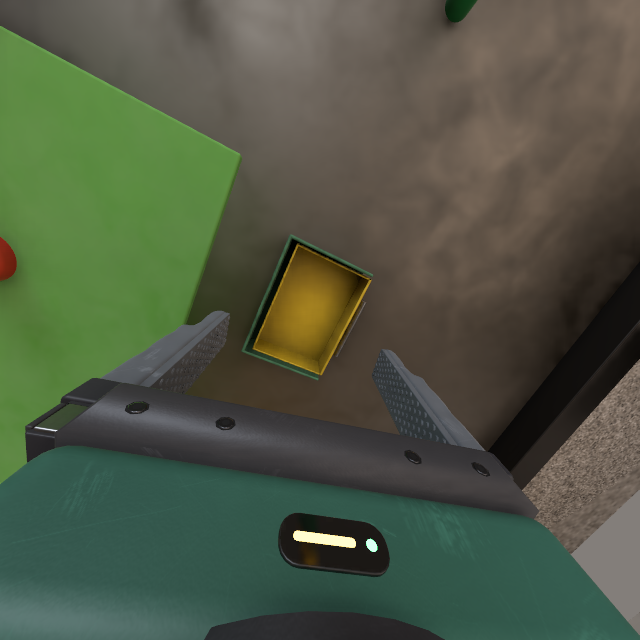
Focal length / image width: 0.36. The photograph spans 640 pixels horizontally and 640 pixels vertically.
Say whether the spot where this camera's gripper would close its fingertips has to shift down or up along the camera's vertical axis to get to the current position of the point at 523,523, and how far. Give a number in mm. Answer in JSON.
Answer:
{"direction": "down", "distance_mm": 27}

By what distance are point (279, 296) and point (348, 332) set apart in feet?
0.29

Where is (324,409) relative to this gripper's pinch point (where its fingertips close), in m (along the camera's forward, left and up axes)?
(0.158, -0.017, -0.102)

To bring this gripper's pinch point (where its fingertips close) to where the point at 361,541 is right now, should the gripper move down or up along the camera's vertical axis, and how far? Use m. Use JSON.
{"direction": "down", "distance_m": 0.019}

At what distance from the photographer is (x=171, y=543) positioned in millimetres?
37

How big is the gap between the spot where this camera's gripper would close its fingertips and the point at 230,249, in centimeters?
15.4

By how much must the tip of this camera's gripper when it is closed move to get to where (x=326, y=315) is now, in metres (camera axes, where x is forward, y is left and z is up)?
(0.111, -0.019, 0.024)

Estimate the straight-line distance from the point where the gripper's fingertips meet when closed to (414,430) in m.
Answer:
0.09

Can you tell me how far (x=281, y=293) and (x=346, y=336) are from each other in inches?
3.43

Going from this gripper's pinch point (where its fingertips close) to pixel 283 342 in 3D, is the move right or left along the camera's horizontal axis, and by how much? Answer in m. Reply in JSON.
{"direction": "left", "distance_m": 0.032}

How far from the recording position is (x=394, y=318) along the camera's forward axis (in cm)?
30.9

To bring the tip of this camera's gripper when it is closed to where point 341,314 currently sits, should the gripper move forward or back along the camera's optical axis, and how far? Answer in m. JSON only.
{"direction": "forward", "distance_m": 0.112}

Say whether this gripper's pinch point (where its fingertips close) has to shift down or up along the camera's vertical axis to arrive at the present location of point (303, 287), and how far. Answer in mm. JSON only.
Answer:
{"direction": "up", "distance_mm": 56}

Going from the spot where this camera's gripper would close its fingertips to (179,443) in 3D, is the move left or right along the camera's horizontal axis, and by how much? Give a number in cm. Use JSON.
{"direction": "left", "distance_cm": 1.9}

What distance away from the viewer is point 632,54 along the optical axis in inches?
9.56

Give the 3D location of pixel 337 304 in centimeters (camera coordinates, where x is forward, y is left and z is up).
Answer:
(29.2, -2.0, 1.8)

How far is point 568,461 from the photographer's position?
1.56 meters

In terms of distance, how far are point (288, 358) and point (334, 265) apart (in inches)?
4.55

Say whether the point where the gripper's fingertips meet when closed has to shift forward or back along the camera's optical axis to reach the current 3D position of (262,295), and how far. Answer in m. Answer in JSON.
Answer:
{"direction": "forward", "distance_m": 0.105}

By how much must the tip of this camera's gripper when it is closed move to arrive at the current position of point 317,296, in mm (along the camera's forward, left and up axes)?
(103, -8, 46)
